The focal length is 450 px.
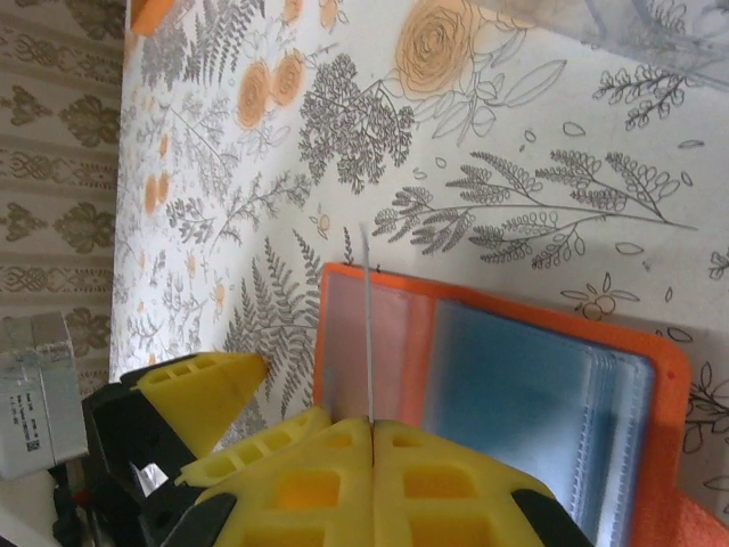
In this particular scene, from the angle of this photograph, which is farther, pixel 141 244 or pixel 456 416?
pixel 141 244

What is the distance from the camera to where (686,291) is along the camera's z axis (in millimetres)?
103

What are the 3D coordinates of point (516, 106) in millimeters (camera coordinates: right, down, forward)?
(46, -52, 138)

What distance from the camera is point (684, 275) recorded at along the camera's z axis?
4.08 inches

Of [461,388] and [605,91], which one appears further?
[461,388]

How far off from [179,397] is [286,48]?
0.194 m

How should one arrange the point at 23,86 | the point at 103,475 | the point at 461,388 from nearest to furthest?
the point at 461,388, the point at 103,475, the point at 23,86

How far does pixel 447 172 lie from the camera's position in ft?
0.518

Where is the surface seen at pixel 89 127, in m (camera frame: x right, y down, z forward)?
(-0.371, -0.194, 0.586)

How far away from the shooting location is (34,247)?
557mm

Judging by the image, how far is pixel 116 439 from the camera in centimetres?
20.6

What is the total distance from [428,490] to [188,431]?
194 mm

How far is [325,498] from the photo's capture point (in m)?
0.072

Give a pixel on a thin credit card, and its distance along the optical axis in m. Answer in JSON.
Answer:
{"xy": [367, 325], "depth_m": 0.172}

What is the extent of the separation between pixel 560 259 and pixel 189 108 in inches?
13.07

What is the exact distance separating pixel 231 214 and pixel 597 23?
9.09 inches

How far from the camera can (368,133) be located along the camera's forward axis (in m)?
0.190

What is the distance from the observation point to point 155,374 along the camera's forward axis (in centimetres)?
22.7
